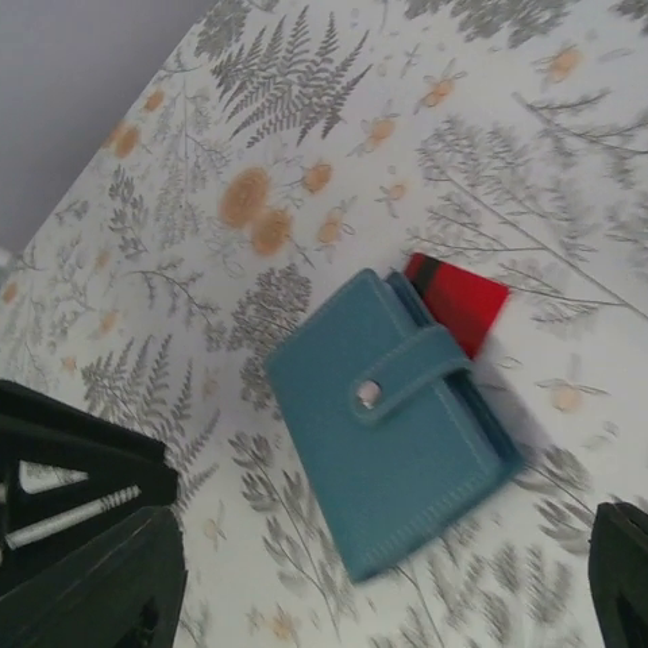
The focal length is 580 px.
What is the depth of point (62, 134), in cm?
48.7
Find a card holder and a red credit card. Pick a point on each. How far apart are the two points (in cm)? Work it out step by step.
Card holder: at (405, 446), depth ≈ 20.7 cm
Red credit card: at (465, 297), depth ≈ 24.1 cm
Offset across the image ≈ 6.1 cm
Depth offset = 24.1 − 20.7 = 3.4 cm
Total distance = √(offset across the image² + depth offset²) = √(6.1² + 3.4²) = 7.0 cm
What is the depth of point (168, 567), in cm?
8.6
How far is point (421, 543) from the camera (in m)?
0.206
